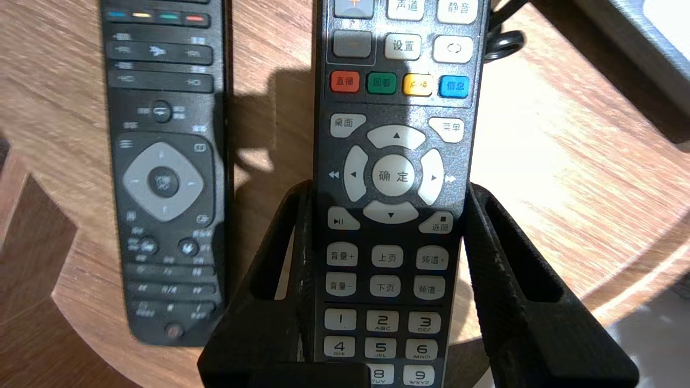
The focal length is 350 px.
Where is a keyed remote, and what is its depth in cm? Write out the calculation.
Pixel: (164, 35)
Endpoints: (112, 173), (226, 171)
Apparent size = sqrt((226 - 112)**2 + (173 - 171)**2) = 114 px
Real size ~ 4.5 cm
Depth = focal length * real size / apparent size = 350 * 4.5 / 114 = 13.8 cm
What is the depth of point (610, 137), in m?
0.15
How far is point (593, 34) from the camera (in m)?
0.14
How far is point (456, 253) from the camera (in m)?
0.09
